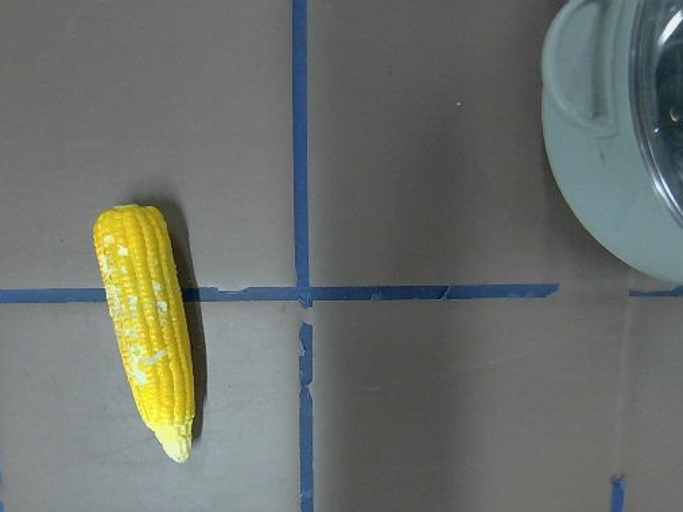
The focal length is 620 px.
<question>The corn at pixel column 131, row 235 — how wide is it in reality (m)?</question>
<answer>0.046</answer>
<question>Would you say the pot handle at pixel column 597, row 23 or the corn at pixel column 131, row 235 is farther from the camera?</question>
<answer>corn</answer>
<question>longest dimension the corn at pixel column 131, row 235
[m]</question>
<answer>0.182</answer>
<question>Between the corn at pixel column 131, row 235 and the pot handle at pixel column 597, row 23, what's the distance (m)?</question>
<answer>0.299</answer>
